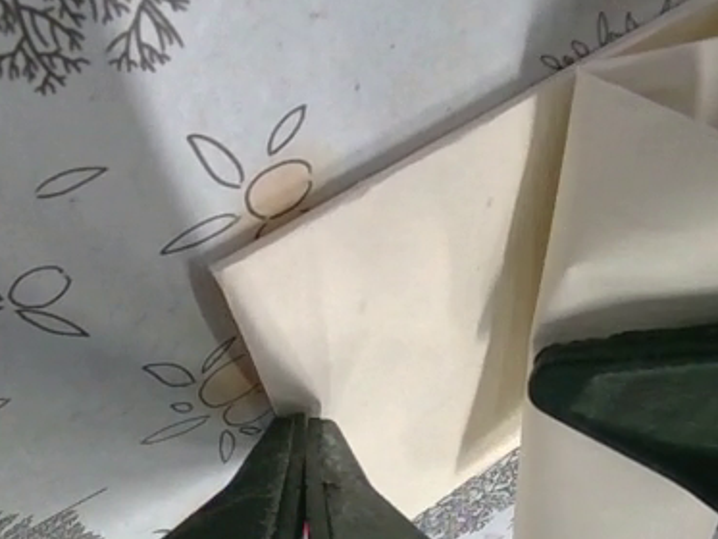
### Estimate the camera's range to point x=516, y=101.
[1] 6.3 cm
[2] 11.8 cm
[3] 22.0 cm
[2] 11.8 cm

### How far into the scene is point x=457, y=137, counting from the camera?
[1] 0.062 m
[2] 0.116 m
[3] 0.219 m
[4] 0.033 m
[2] 0.116 m

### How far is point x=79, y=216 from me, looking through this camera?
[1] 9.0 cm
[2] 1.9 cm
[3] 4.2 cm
[1] 9.0 cm

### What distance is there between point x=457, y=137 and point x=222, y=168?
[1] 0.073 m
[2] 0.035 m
[2] 0.035 m

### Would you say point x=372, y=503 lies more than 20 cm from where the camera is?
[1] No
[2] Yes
[1] No

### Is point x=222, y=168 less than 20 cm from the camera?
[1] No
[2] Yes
[2] Yes

